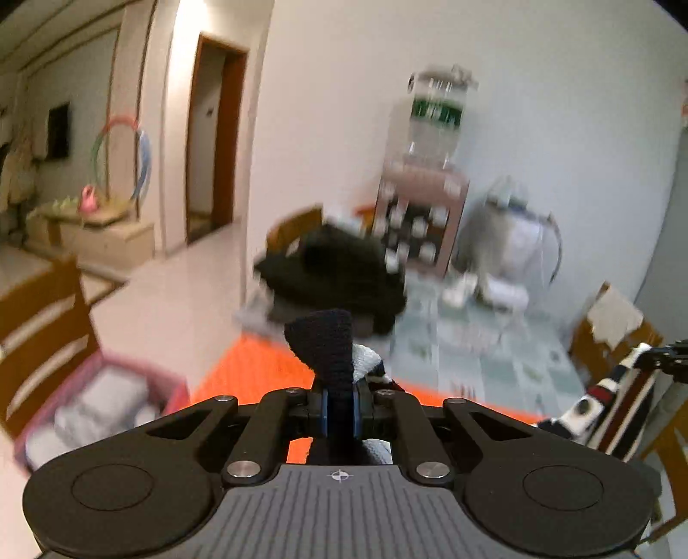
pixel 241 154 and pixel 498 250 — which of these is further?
pixel 241 154

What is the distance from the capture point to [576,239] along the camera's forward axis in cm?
104.2

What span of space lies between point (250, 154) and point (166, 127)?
61.83 inches

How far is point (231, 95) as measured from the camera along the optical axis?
278.3cm

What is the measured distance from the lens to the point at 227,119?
292.8 centimetres

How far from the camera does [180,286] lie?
2.153m

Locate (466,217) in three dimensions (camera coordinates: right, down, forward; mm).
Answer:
(467, -305, 1100)

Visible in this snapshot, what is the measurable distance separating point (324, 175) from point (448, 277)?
60.0 cm

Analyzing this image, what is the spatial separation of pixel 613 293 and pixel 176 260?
115.94 inches

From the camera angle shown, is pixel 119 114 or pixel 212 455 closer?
pixel 212 455

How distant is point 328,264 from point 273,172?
821 millimetres

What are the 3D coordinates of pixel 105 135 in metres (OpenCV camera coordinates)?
(-2.141, -1.507, 2.080)

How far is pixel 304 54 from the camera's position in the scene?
95.3 cm

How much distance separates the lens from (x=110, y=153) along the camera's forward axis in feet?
7.081

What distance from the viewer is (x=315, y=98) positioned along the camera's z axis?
1040 millimetres

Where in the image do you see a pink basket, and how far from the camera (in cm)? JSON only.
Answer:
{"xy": [108, 400], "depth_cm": 55.5}

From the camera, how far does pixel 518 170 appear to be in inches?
38.58

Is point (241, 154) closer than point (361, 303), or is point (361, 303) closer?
point (361, 303)

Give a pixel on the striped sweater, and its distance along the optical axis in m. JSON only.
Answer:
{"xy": [331, 357], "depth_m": 0.113}
